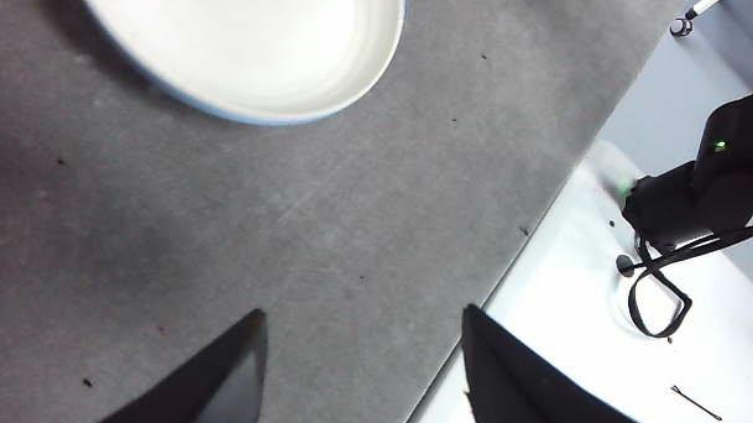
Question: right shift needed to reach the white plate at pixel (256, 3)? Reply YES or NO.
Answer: NO

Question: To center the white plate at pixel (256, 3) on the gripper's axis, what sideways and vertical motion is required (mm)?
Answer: 80 mm to the left and 54 mm up

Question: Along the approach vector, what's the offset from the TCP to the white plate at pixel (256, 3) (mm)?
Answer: Around 321 mm

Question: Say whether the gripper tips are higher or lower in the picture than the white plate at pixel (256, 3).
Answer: Lower

